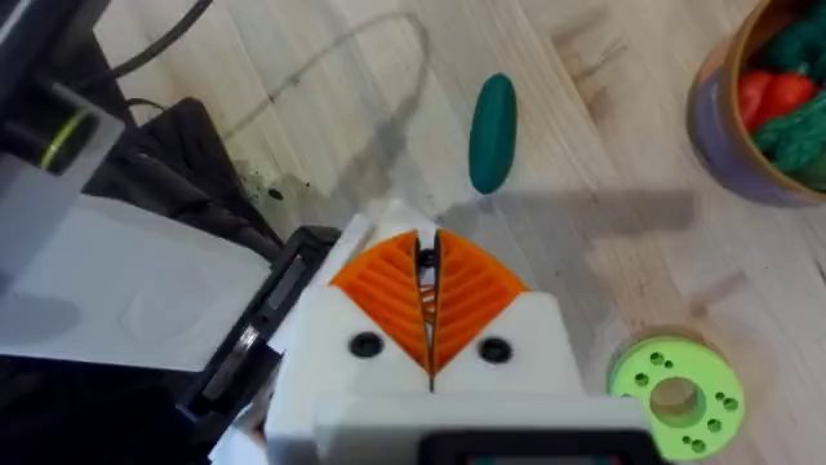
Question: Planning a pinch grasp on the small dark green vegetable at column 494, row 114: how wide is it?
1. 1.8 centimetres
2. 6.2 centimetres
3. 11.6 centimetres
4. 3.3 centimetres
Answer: 4

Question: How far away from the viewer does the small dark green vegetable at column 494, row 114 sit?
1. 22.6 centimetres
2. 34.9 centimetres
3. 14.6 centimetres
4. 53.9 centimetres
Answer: 2

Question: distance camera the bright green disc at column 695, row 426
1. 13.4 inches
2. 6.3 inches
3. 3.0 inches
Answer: 1

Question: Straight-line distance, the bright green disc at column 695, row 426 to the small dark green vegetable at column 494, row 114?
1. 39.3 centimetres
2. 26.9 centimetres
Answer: 2

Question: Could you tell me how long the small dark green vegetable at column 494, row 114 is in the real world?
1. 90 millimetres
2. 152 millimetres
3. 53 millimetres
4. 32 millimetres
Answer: 1

